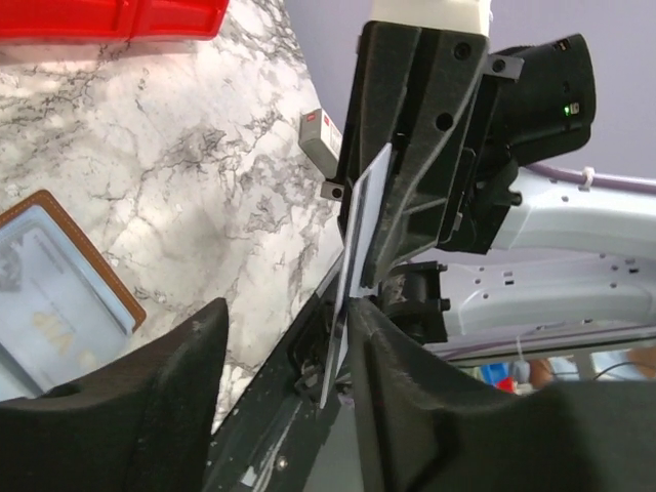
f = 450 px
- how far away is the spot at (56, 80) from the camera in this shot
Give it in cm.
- 28.0 centimetres.
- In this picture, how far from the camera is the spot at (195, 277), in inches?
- It's roughly 14.1 inches from the lens.
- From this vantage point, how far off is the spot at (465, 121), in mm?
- 215 millimetres, roughly.
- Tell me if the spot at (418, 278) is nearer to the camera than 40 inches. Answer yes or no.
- Yes
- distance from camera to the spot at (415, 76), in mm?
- The camera is 206 millimetres from the spot at (415, 76).
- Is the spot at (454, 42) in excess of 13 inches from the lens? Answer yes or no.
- No
